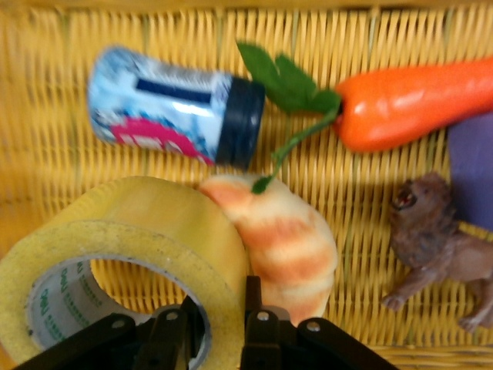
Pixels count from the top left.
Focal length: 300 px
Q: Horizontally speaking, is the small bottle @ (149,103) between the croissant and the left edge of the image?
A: Yes.
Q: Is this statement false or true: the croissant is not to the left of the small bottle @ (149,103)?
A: True.
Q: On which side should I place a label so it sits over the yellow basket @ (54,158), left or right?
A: Left.
